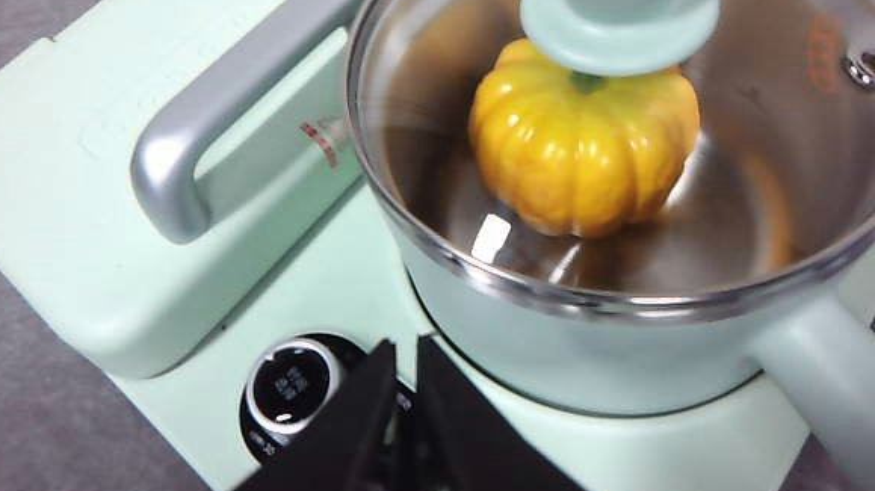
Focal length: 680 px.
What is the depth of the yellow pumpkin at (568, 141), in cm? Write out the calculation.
Real span ≈ 7.5 cm
Endpoints: (469, 124), (684, 163)
Apparent span = sqrt((684 - 469)^2 + (163 - 124)^2) = 219 px
Depth = focal length * real span / apparent span = 680 * 7.5 / 219 = 23.3 cm
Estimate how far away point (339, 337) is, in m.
0.26
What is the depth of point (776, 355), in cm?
17.0
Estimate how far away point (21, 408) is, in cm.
32.7
